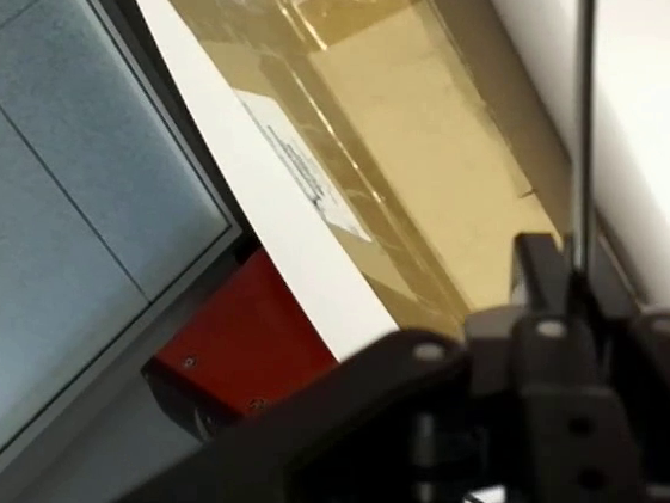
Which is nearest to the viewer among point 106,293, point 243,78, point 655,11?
point 655,11

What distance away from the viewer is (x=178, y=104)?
2849 millimetres

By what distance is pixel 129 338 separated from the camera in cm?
297.4

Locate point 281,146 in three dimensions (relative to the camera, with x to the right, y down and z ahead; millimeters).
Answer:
(-23, -46, 377)

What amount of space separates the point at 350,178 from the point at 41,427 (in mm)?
2727

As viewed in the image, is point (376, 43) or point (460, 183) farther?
point (460, 183)

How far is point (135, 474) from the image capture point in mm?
2725

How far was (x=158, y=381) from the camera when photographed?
8.083ft

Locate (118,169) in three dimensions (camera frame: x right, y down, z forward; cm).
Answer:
(-67.4, -26.2, 279.1)

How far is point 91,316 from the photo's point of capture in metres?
2.891

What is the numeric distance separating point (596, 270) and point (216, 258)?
3020mm

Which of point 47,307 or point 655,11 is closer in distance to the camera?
point 655,11

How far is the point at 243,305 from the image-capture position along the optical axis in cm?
249.4

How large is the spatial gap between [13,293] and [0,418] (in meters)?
0.405

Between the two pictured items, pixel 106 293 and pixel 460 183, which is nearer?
pixel 460 183

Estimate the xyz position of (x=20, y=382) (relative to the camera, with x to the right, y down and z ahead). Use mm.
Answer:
(-955, 397, 2788)

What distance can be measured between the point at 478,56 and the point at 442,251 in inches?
2.89

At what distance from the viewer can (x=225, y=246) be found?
315.5cm

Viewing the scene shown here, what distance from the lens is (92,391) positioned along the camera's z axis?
291.9 cm

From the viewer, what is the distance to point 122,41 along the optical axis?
2669 mm

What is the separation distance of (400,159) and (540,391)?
7.44 inches

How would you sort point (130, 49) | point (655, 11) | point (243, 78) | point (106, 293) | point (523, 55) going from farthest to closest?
point (106, 293) → point (130, 49) → point (243, 78) → point (523, 55) → point (655, 11)

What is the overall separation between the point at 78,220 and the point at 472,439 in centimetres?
274.8
